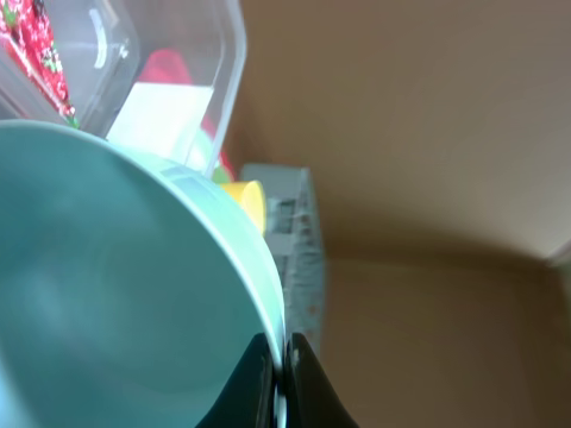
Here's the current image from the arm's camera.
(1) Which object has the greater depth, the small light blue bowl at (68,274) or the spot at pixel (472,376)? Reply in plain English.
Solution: The spot at pixel (472,376) is farther.
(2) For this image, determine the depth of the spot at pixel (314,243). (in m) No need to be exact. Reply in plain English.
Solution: The camera is 0.88m from the spot at pixel (314,243).
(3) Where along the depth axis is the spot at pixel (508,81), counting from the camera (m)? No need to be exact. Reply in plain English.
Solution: 0.57m from the camera.
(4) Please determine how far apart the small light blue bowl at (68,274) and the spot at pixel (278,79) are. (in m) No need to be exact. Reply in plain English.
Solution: My estimate is 0.57m.
